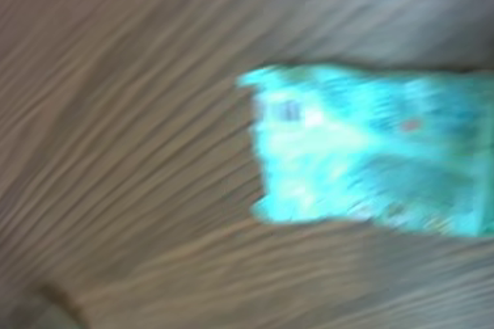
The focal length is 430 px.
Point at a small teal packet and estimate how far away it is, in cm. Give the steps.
Position in the image: (379, 142)
Edge pixels: (379, 225), (386, 73)
Span in the image = sqrt((386 - 379)^2 + (225 - 73)^2) = 152 px
Real span: about 6.7 cm
Depth = focal length * real span / span in the image = 430 * 6.7 / 152 = 19.0 cm
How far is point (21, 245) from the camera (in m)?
0.34
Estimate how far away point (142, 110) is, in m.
0.24
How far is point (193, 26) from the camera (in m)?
0.21
